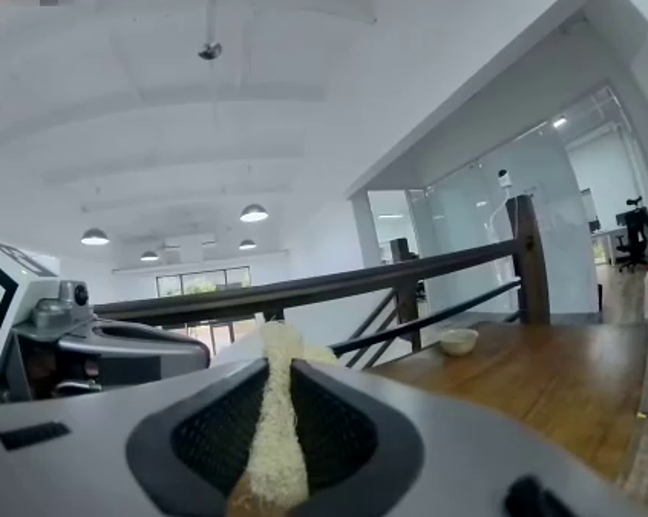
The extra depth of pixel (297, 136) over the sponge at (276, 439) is 12.4 ft.
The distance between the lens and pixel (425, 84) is 5.4 ft.
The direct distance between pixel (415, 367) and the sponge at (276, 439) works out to 2.0 ft.
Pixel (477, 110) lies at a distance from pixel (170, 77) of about 13.2 ft.
